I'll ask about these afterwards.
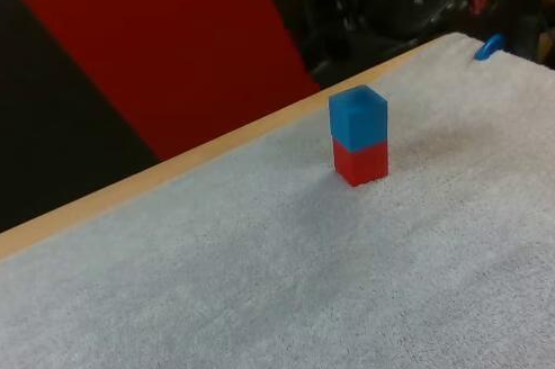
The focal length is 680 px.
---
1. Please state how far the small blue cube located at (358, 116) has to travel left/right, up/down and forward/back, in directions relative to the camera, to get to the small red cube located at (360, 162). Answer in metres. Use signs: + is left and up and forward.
[-0.005, -0.034, 0.030]
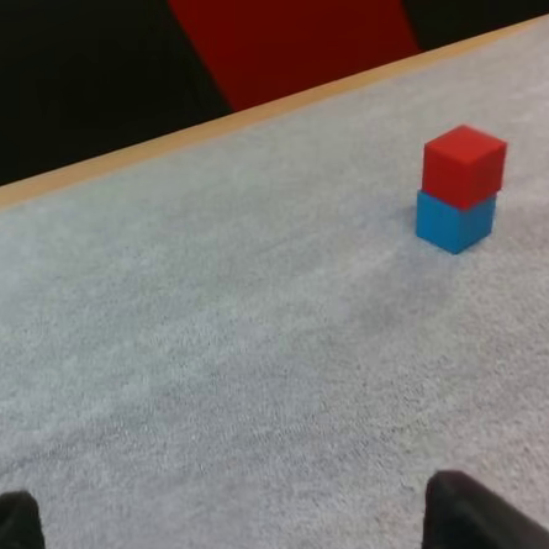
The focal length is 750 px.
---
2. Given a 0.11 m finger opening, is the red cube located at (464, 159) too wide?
No
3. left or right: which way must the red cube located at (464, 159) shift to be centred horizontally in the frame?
left
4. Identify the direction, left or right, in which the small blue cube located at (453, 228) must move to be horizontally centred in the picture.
left
